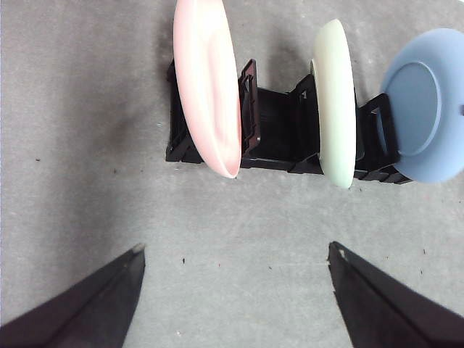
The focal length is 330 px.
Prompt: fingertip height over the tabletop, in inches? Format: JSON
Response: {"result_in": 9.9}

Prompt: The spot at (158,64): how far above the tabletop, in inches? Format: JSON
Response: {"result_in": 0.0}

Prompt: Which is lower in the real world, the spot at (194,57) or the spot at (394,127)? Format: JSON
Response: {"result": "spot at (394,127)"}

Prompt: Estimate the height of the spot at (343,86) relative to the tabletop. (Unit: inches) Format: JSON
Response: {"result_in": 6.1}

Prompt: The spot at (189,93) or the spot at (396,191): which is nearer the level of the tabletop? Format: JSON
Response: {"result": "spot at (396,191)"}

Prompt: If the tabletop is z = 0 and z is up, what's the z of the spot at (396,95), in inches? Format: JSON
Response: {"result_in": 3.5}

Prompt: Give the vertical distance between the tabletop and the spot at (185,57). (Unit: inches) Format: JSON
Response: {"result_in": 6.2}

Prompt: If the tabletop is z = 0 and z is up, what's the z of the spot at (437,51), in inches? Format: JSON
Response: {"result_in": 6.6}

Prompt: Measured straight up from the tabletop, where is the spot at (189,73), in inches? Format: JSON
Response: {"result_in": 6.1}

